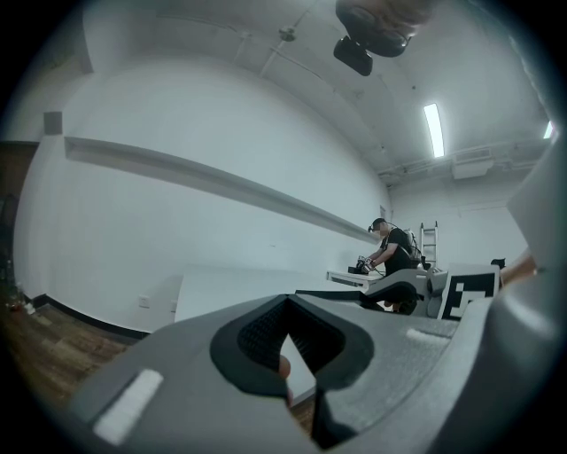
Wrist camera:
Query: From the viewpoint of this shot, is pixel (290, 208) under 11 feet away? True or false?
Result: True.
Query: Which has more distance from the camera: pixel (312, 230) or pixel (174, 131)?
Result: Pixel (312, 230).
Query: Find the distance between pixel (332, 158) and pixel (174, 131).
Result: 6.0 feet.
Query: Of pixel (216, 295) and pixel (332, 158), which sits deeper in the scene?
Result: Pixel (332, 158).
